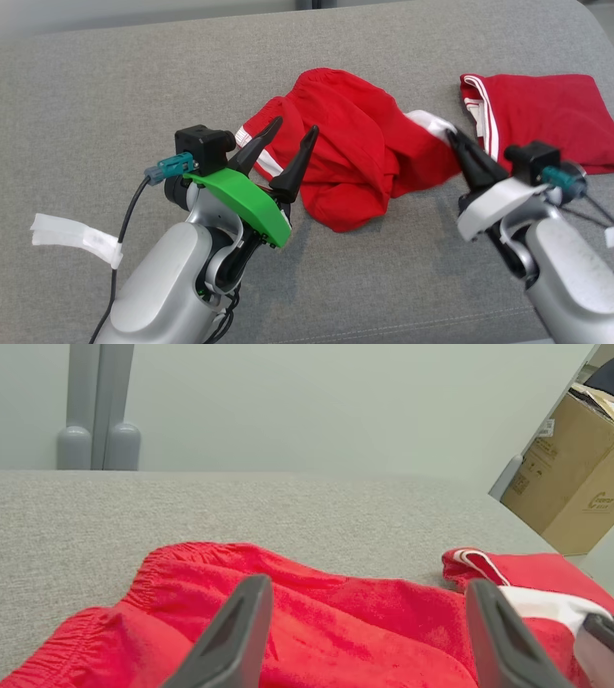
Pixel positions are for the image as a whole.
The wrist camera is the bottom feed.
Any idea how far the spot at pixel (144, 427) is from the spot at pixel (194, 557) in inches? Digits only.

17.9

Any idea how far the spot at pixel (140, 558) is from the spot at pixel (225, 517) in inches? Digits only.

3.2

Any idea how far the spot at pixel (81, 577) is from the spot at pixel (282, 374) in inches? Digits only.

20.5

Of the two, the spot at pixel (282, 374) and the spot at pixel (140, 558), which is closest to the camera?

spot at pixel (140, 558)

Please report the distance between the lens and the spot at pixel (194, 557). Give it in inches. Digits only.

11.3

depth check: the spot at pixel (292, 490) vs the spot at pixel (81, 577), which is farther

spot at pixel (292, 490)

